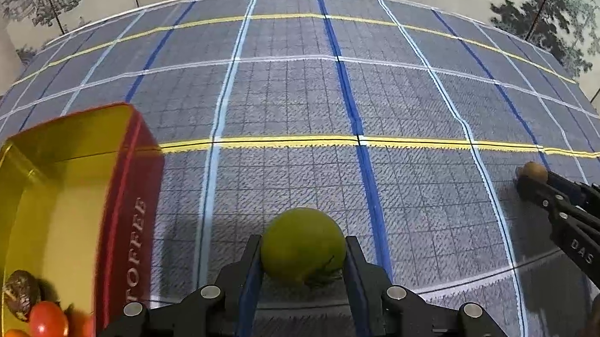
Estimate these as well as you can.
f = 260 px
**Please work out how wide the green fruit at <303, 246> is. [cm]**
approx. 3.3 cm

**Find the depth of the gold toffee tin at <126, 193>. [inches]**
approx. 4.5 in

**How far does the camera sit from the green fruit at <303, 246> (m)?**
approx. 0.095 m

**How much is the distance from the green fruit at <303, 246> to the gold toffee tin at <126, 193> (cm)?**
approx. 9.5 cm

